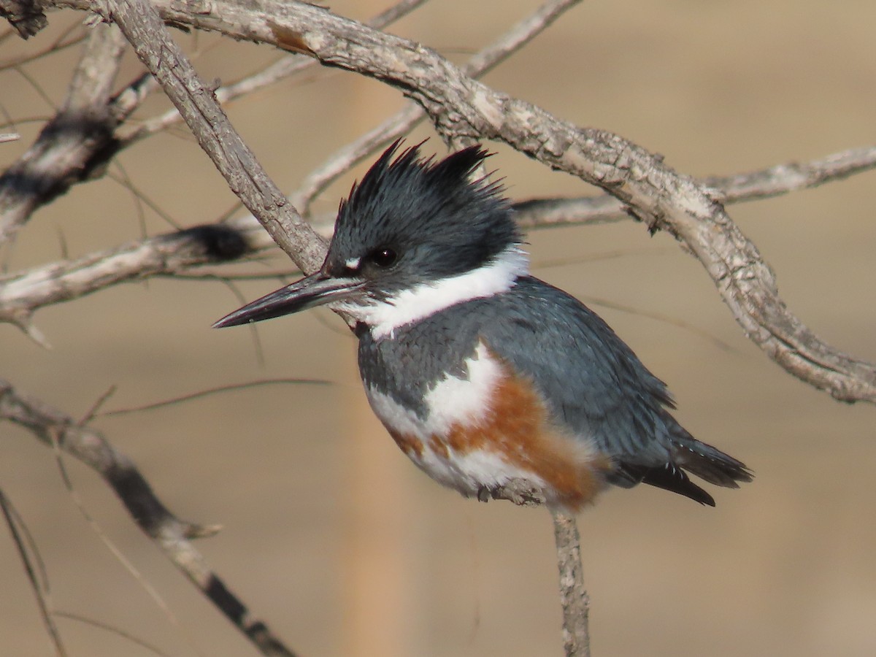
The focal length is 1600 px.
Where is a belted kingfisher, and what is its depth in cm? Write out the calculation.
Pixel: (486, 347)
Edge pixels: (337, 216), (714, 501)
Apparent size = √((714 - 337)² + (501 - 216)²) = 473 px
Physical size ≈ 21.0 cm
Depth = focal length × physical size / apparent size = 1600 × 21.0 / 473 = 71.0 cm
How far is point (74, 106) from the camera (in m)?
0.730
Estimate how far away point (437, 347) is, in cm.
70.3
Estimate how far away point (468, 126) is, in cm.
65.3
